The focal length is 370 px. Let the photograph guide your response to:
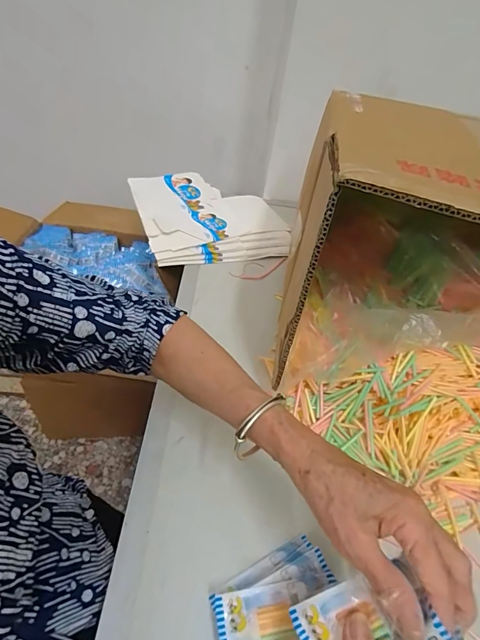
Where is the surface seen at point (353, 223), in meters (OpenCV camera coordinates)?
(0.163, -0.140, 0.538)

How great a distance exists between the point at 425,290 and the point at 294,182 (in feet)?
2.193

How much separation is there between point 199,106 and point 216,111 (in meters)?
0.053

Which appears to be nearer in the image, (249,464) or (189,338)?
(189,338)

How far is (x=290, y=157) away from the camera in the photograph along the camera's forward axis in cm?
100.8

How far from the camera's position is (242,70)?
90.2 centimetres

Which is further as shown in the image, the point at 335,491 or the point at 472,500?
the point at 472,500

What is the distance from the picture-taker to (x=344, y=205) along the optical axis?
1.843ft

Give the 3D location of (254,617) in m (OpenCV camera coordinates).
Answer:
(0.011, 0.236, 0.296)

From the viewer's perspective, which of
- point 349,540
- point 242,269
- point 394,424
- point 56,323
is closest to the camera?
point 349,540

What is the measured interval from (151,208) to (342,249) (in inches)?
15.02

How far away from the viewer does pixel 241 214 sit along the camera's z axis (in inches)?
29.45

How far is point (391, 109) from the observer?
560 mm

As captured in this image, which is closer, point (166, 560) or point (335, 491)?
point (335, 491)

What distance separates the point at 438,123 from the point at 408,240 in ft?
0.600

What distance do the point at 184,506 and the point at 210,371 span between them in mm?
150

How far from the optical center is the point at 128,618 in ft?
1.025

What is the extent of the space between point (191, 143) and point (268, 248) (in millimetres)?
593

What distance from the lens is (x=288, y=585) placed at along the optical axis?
0.316 m

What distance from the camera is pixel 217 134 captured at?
41.49 inches

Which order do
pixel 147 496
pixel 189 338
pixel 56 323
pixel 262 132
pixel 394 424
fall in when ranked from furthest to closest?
pixel 262 132 → pixel 394 424 → pixel 147 496 → pixel 189 338 → pixel 56 323

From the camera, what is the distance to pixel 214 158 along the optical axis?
1.101 meters

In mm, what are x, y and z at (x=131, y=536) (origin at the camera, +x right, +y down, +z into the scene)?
(-101, 200, 347)
